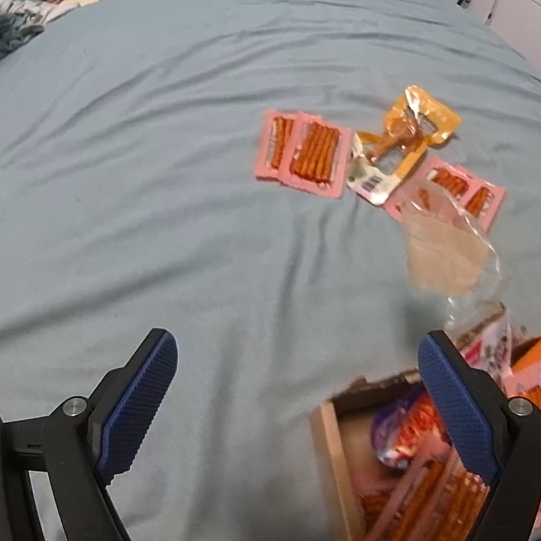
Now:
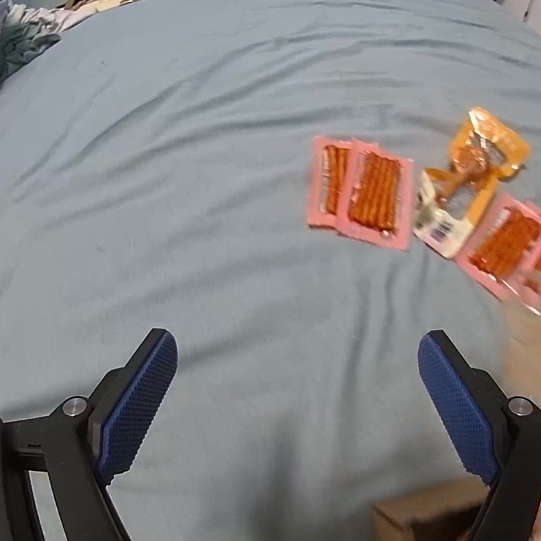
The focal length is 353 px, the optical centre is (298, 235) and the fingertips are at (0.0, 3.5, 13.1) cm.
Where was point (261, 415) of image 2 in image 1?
[208, 328]
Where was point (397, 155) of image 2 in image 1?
[337, 125]
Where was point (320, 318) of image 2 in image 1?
[262, 248]
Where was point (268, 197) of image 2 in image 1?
[223, 156]
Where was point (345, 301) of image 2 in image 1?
[283, 234]
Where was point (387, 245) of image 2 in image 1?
[322, 194]
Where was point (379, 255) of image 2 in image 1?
[315, 201]
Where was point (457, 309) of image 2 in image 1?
[383, 245]
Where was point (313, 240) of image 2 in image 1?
[258, 188]
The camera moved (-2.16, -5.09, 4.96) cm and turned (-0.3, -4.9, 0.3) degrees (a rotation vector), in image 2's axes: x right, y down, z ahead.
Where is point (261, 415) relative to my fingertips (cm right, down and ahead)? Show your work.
Match in image 1: (208, 328)
Lens distortion: too large to triangulate
Estimated depth ≈ 21.2 cm
Right of the camera ≈ -2.5 cm
Down from the camera ≈ 11.9 cm
From the fingertips = (right, down, depth) - fingertips = (-2.5, 11.9, 21.2) - (0.0, 3.5, 13.1) = (-2.5, 8.4, 8.1) cm
Would the fingertips close on that exact spot? no
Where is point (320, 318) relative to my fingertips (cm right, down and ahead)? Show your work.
Match in image 1: (262, 248)
Lens distortion: small
With the camera's turn undone = (262, 248) rotated by (0.3, 4.9, -0.3) degrees = (292, 246)
Parallax in y = 246 - 318 = -72 px
Pixels from centre = 246 - 235 = 11 px
Depth = (focal length × move down - pixels from centre × move ahead) / parallax = (353 × (-5.09) - 11 × 4.96) / (-72) = (-1796.77 - 54.56) / (-72) = -1851.33 / (-72) = 25.7 cm
Right of the camera ≈ 1.6 cm
Down from the camera ≈ 6.2 cm
From the fingertips = (right, down, depth) - fingertips = (1.6, 6.2, 25.7) - (0.0, 3.5, 13.1) = (1.6, 2.7, 12.6) cm
Would the fingertips close on that exact spot? no
